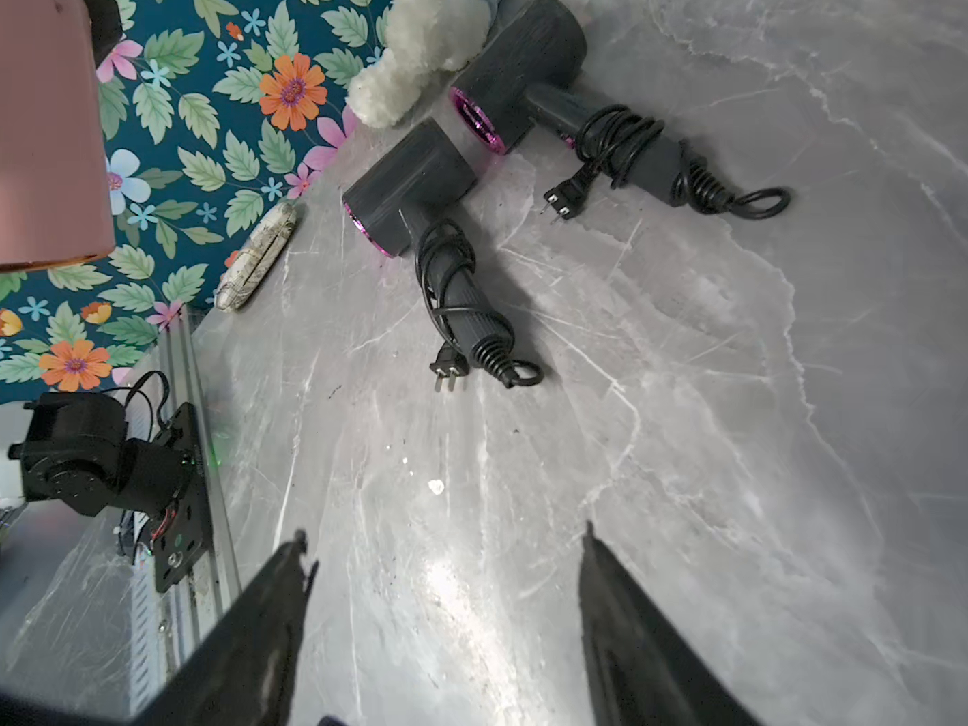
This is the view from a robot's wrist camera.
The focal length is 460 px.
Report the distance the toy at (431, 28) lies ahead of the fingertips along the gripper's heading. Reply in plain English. It's 426 millimetres.
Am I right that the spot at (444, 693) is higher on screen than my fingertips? No.
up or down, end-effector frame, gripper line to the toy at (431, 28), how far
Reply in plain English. Should be 112 millimetres up.
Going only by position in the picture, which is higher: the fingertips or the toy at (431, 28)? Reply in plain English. In the picture, the toy at (431, 28) appears higher than the fingertips.
